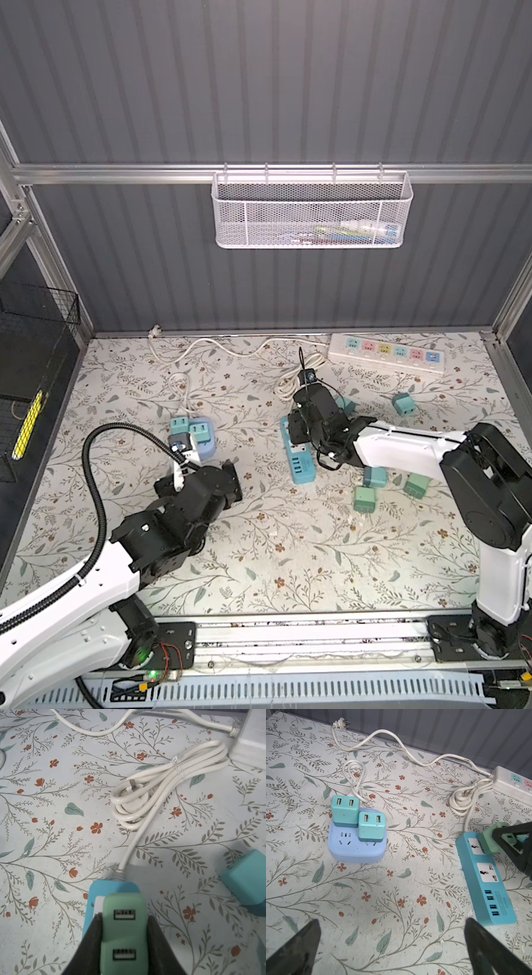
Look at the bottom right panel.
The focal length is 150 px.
distance from fingertips to the plug seen at (489, 840)? Roughly is fine.
About 252 mm from the plug seen at (489, 840).
Give the lateral move that would center the gripper on the blue power strip seen at (487, 879). Roughly is fine.
170 mm right, approximately.
In the left-right direction, how far is the pale blue socket cube seen at (356, 844) from the fingers? Roughly is fine.
56 mm left.
Is the pale blue socket cube seen at (356, 844) beyond where the jaws end up after a 280 mm advance along their pointing direction?
no
How much more must the gripper move forward for its fingers to be level with the blue power strip seen at (487, 879)? Roughly is fine.
About 143 mm, forward only.
